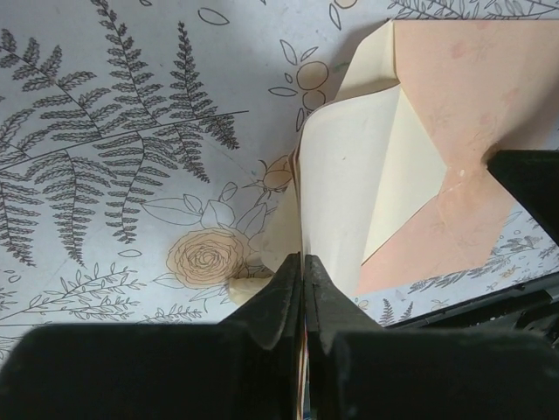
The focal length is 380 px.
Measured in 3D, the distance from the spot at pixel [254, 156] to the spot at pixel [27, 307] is 0.12 meters.
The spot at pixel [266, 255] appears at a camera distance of 0.20 meters.
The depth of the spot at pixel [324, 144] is 0.15 meters.
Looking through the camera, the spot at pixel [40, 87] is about 0.12 meters away.
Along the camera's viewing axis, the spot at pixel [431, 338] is 0.03 meters out.
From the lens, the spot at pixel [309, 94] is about 0.15 meters away.
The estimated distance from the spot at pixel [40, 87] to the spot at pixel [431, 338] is 0.14 meters.
